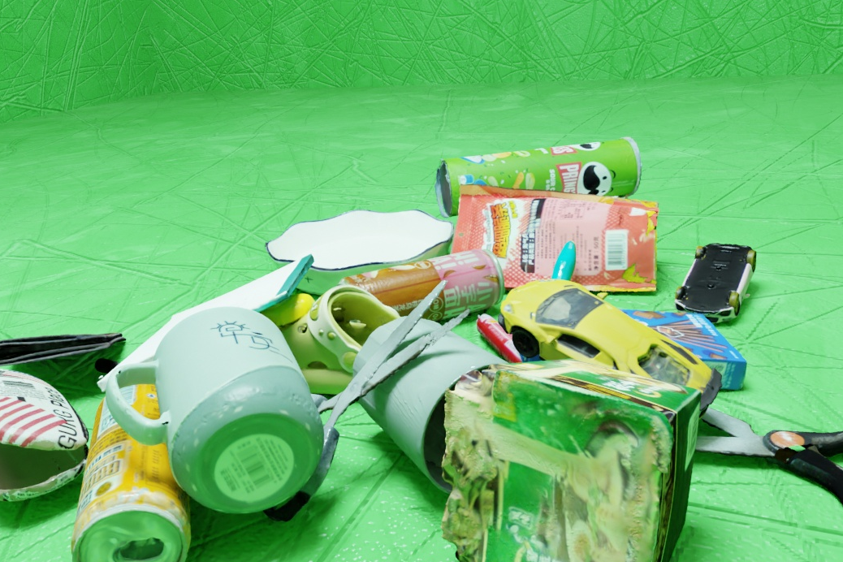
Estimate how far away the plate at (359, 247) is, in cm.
82.8
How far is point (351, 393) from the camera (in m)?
0.449
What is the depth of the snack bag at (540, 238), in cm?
75.4
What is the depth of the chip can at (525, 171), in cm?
88.4
